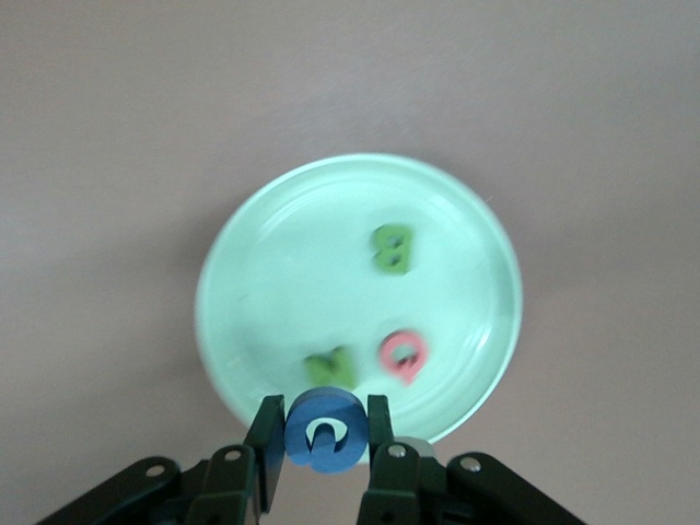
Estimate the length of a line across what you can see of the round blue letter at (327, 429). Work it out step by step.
Physical size ≈ 3.1 cm
Edges: (327, 387), (327, 473)
Apparent size = 473 − 387 = 86 px
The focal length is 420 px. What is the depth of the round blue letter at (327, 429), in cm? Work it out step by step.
Distance from the camera = focal length × physical size / apparent size = 420 × 3.1 / 86 = 15.1 cm
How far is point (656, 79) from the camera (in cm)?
26.5
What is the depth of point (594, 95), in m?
0.27
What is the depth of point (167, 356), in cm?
28.3
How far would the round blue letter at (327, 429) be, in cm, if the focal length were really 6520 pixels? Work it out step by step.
Distance from the camera = focal length × physical size / apparent size = 6520 × 3.1 / 86 = 235.0 cm
